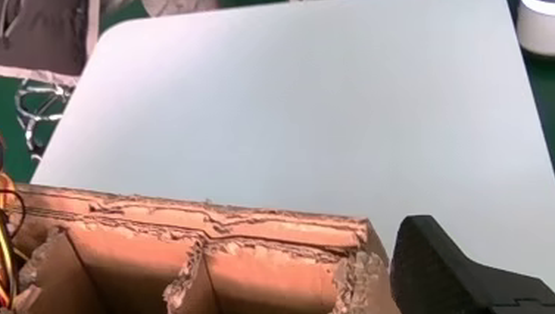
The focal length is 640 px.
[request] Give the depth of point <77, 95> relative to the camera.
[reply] 88.1 cm
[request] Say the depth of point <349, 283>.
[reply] 27.7 cm
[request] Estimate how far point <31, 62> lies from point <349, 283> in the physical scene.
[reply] 130.2 cm
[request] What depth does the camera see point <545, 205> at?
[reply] 65.4 cm
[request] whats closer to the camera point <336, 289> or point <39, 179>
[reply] Point <336, 289>
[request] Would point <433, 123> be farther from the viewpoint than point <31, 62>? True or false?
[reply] False
